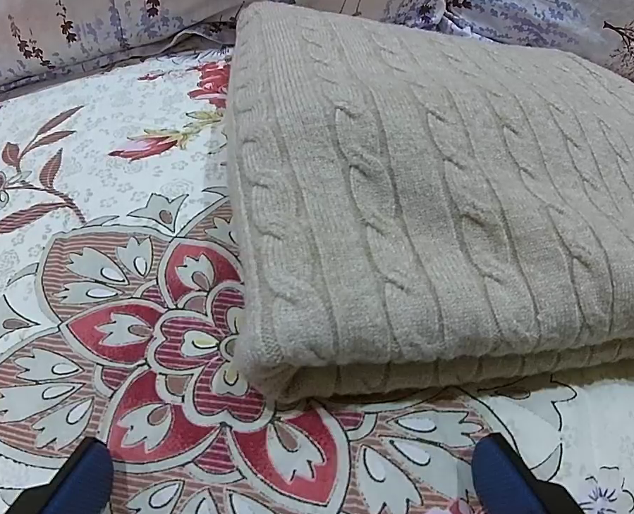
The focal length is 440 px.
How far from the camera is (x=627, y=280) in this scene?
100 mm

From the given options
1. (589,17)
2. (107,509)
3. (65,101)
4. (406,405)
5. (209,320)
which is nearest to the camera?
(107,509)

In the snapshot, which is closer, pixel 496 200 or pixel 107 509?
pixel 107 509

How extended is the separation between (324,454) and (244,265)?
0.052 m

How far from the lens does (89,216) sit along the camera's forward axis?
168 millimetres

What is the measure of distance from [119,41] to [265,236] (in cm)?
26.8

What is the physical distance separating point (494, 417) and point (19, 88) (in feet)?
1.296

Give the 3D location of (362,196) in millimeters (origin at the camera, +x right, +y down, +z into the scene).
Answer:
(12, -16, 114)

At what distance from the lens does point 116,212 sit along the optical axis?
0.169 meters

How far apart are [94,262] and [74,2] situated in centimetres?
22.4

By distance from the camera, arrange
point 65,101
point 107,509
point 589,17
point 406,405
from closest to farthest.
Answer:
point 107,509, point 406,405, point 65,101, point 589,17

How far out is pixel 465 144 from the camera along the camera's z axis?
0.123 m

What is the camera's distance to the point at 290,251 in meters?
0.104

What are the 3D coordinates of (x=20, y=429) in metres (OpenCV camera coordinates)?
(-0.088, 0.048, 0.099)

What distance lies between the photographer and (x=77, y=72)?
287 mm

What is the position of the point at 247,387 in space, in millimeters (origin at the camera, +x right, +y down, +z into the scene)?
(-19, 36, 114)

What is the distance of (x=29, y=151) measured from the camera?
0.695 feet

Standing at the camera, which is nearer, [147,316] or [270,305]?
[270,305]

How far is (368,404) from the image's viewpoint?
0.112 m

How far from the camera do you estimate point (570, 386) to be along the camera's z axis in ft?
0.379

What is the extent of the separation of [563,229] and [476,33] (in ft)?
1.012

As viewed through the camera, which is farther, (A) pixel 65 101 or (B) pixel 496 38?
(B) pixel 496 38

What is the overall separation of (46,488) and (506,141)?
0.518 feet
